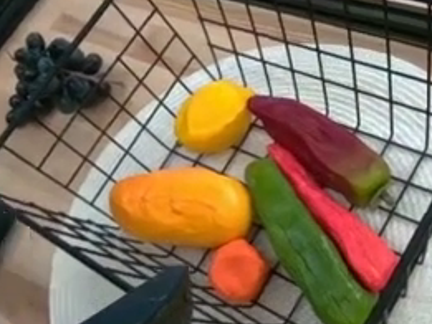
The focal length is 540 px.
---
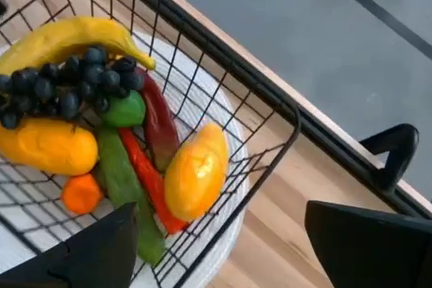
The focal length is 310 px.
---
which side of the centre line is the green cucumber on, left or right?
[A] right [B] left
[B] left
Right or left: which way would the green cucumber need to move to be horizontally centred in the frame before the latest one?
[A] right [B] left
[B] left
